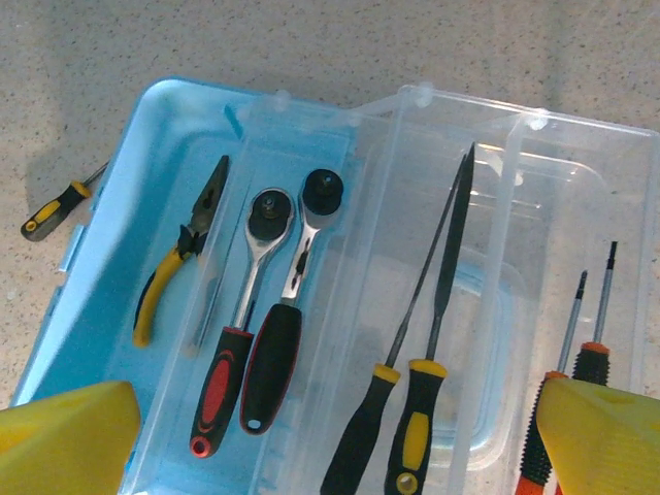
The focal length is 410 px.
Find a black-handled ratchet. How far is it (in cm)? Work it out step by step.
Location: (274, 367)
Edge pixels: (250, 433), (331, 170)
Apparent span = sqrt((331 - 250)^2 + (433 - 170)^2) = 275 px
Actual span ≈ 14.9 cm
Distance = focal length * actual span / apparent span = 410 * 14.9 / 275 = 22.2 cm
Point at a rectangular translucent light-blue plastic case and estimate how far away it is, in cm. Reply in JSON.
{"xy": [155, 134], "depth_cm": 29.7}
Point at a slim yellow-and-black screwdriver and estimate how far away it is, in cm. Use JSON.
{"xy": [58, 212], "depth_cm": 32.9}
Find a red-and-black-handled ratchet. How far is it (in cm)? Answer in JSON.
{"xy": [222, 382], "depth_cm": 20.9}
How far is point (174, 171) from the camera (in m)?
0.33
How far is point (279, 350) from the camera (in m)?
0.21
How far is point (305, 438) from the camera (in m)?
0.28
